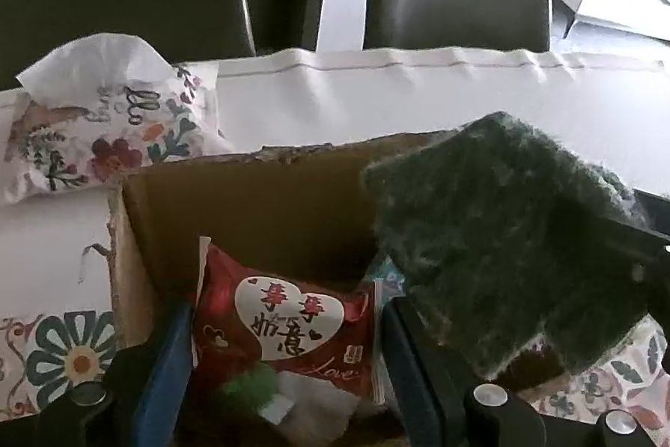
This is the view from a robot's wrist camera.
If an object at the centre and the floral tissue pouch were listed from left to right, would the floral tissue pouch be listed before or after the centre object?

Before

With a depth crop keeping only points farther than some threshold, which of the floral tissue pouch or the white heart could be kept while the other is removed?

The floral tissue pouch

To slide the white heart horizontally in the image until it touches the floral tissue pouch, which way does the white heart move, left or right?

Left

